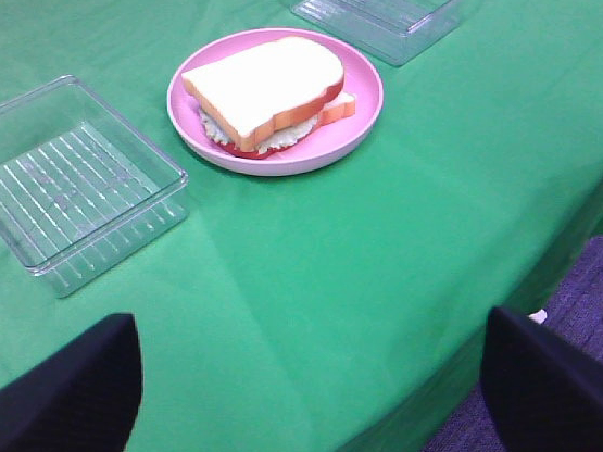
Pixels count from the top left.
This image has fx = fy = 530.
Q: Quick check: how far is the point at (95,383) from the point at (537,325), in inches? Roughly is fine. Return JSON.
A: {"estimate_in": 3}
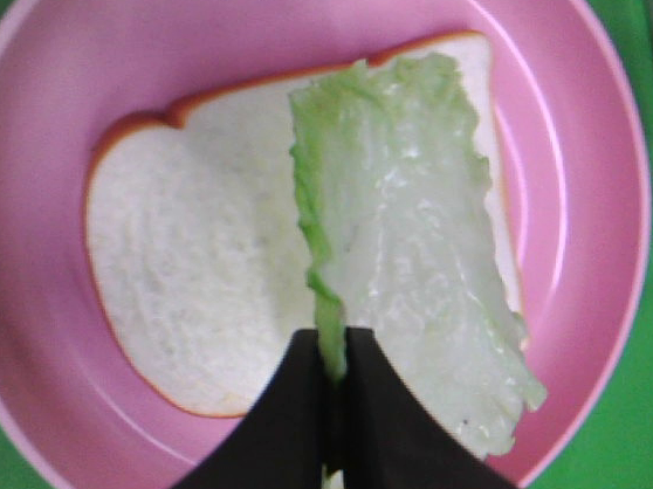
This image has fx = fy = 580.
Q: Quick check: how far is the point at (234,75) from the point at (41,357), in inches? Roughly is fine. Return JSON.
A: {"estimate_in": 4}
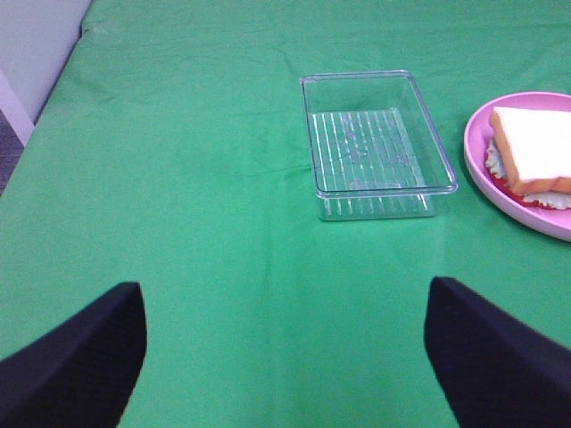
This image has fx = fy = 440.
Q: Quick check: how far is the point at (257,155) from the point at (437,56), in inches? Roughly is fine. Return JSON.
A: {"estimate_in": 13}
